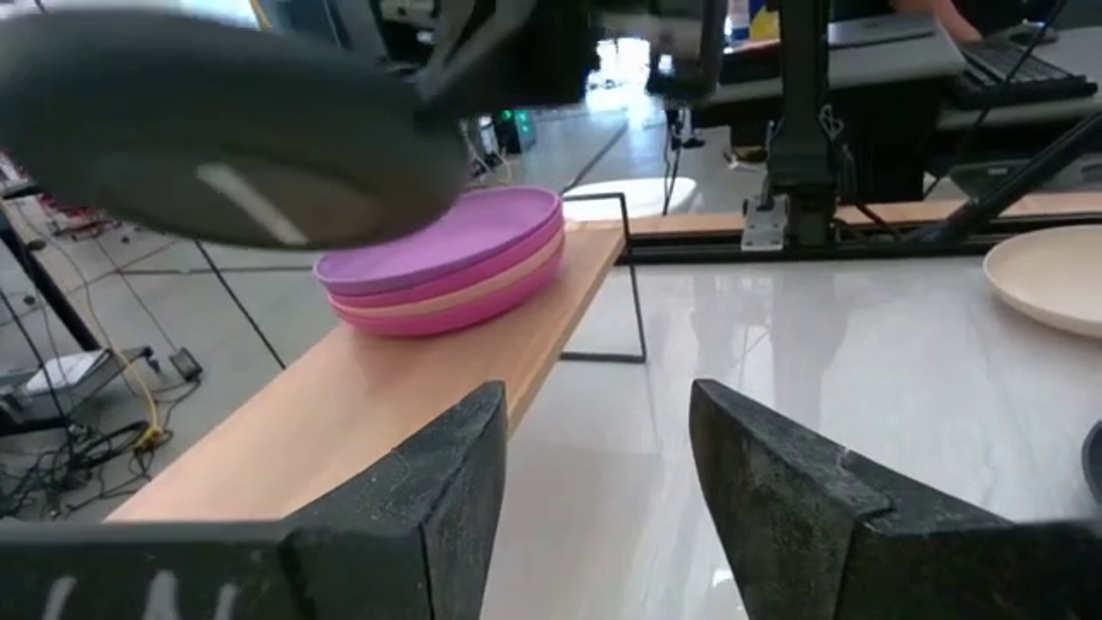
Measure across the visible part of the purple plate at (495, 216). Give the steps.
True size ≈ 19.0 cm
Opposite edges: (327, 290), (553, 193)
Size in the image = √((553 − 327)² + (290 − 193)²) = 246 px
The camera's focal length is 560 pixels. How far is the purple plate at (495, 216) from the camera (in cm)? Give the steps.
Depth = focal length × true size ÷ size in the image = 560 × 19.0 ÷ 246 = 43.3 cm
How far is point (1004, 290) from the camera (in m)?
0.516
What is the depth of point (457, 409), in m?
0.091
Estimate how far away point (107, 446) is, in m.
2.049
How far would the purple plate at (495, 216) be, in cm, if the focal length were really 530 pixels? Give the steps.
Depth = focal length × true size ÷ size in the image = 530 × 19.0 ÷ 246 = 40.9 cm
